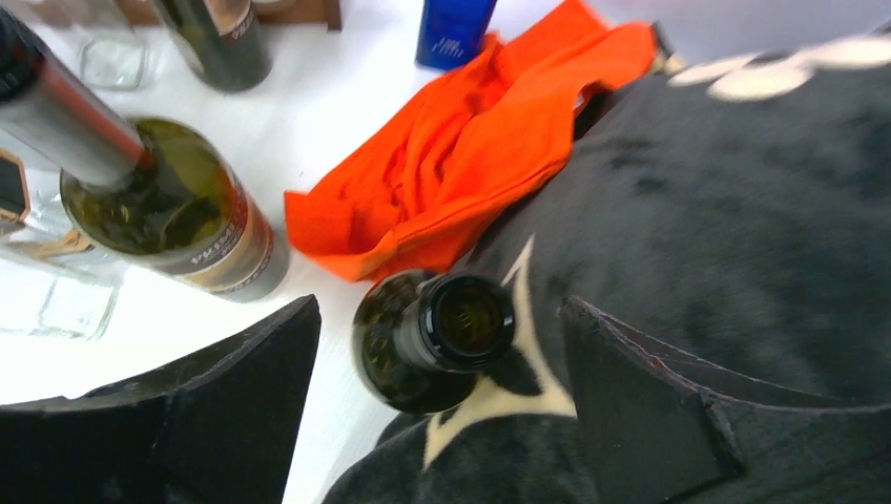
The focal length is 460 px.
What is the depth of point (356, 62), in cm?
46.1
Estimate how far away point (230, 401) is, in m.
0.087
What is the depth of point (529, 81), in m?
0.406
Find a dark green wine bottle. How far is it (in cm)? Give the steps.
Position in the image: (214, 28)
Opposite edges: (180, 51), (259, 25)
Span in the image = sqrt((259 - 180)**2 + (51 - 25)**2) = 83 px
Actual span ~ 6.7 cm
Depth = focal length * actual span / span in the image = 460 * 6.7 / 83 = 37.1 cm
